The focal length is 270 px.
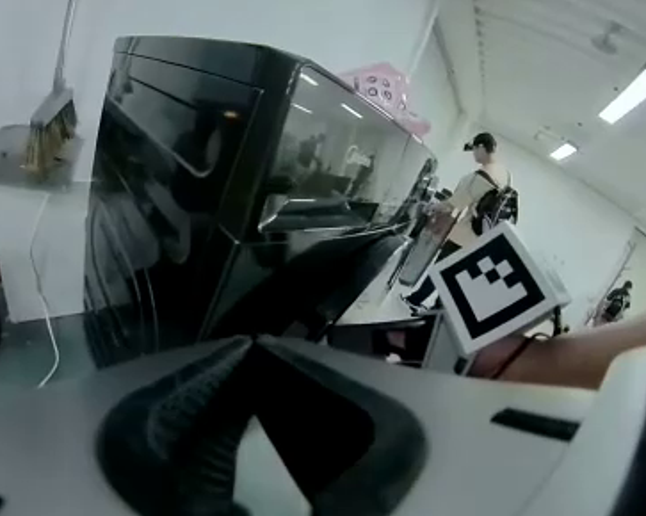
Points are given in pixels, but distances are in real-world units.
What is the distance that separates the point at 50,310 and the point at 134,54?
2.614 ft

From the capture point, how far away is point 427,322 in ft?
0.679

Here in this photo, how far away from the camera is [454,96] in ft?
12.126

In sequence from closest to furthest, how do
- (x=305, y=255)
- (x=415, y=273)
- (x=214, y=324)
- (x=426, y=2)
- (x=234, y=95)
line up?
(x=234, y=95)
(x=214, y=324)
(x=305, y=255)
(x=426, y=2)
(x=415, y=273)

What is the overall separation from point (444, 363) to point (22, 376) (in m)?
0.940

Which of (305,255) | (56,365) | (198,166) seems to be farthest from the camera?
(56,365)

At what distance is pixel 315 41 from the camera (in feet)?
3.130

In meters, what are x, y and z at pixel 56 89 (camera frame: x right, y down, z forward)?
(-0.606, -0.380, 0.342)

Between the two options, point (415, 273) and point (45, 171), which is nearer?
point (45, 171)

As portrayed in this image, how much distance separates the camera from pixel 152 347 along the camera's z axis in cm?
30.3

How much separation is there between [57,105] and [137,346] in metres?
0.572

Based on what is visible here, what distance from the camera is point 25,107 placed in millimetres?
320

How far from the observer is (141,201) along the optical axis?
270 millimetres

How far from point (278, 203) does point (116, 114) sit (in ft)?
1.180

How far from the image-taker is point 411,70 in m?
1.771

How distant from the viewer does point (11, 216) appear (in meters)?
0.344

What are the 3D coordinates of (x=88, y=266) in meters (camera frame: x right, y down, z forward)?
(-0.562, 0.044, 0.499)

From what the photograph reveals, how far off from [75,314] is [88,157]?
1.704 ft

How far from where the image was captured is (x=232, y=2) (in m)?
0.578

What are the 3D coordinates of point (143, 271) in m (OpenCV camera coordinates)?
(-0.220, 0.024, 0.287)

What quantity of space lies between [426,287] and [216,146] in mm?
2598

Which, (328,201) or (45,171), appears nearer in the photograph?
(328,201)

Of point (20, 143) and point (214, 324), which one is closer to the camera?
point (214, 324)
